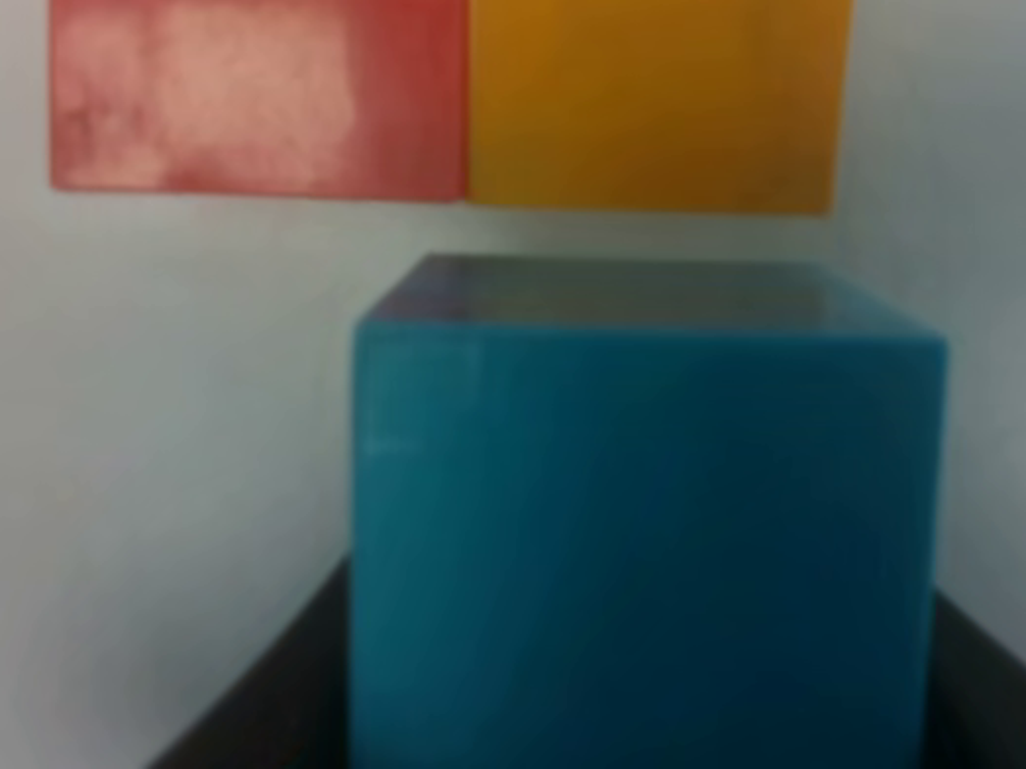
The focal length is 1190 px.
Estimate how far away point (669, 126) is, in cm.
12.7
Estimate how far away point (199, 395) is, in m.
0.17
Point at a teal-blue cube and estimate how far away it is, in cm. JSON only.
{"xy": [648, 536], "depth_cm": 9.4}
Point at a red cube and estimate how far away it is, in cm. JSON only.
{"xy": [259, 14], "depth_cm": 12.4}
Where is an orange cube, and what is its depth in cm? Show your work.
Location: (667, 18)
Endpoints: (471, 16), (848, 21)
Span in the image = √((848 - 471)² + (21 - 16)²) = 377 px
True span ≈ 4.0 cm
Depth = focal length × true span / span in the image = 1190 × 4.0 / 377 = 12.6 cm
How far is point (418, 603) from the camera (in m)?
0.10
